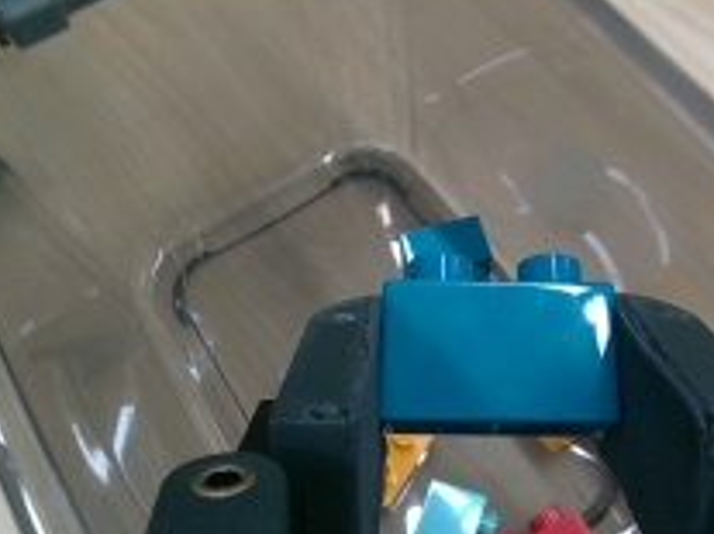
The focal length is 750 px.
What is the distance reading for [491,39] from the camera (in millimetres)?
224

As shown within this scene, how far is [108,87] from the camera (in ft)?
0.863

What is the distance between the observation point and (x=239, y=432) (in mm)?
274

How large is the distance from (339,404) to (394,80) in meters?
0.240

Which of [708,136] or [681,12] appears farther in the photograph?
[681,12]

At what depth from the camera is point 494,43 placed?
0.223 m

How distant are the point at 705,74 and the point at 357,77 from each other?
0.510 ft

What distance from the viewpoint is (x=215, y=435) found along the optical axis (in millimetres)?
276

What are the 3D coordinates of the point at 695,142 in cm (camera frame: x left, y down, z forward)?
(-7.5, -2.8, 16.1)

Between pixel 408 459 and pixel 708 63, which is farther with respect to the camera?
pixel 708 63

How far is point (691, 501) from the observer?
0.070 m

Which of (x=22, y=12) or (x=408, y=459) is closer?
(x=22, y=12)

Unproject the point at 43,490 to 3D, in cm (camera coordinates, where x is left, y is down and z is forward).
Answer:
(5.7, 4.1, 14.0)

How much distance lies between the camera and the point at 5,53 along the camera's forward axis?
0.767ft

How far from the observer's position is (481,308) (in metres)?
0.097

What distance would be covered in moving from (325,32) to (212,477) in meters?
0.240

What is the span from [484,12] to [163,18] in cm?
10.6
